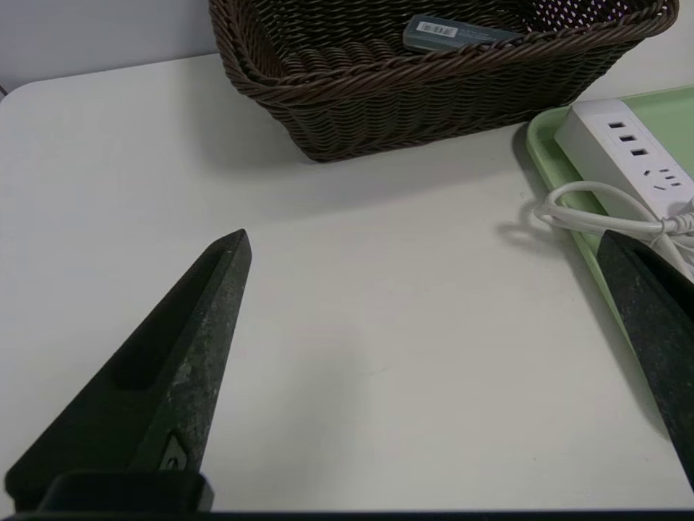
Please estimate how far the power strip at <648, 166> lies from the brown basket at <431, 109>. No need to be exact.

149 millimeters.

When you look at this photo, can you tell me which of the two, the brown basket at <431, 109> or pixel <100, 467>, is positioned farther away from the camera that took it?

The brown basket at <431, 109>.

What distance separates the power strip at <648, 166> from the camera? No need to be exact.

291 millimeters.

Depth check: which is nearer the camera, pixel <632, 118> or pixel <312, 385>?

Pixel <312, 385>.

